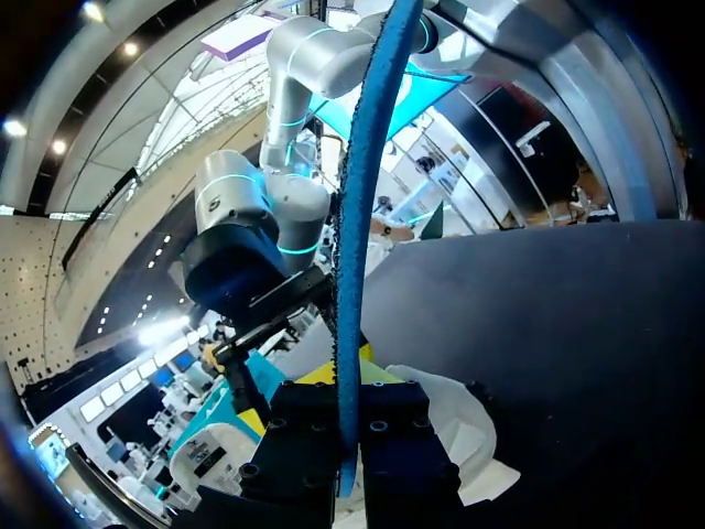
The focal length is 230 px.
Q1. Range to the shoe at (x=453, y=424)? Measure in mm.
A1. 94 mm or so.

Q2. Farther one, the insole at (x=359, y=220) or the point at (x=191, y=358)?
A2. The point at (x=191, y=358) is more distant.

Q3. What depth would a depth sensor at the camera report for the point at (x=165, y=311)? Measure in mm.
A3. Estimated at 4893 mm.

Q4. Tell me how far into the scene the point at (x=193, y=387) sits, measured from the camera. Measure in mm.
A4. Roughly 3940 mm.

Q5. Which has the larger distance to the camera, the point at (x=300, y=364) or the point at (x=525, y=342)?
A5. Probably the point at (x=300, y=364).

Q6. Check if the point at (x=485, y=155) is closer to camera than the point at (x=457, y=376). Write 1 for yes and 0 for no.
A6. 0

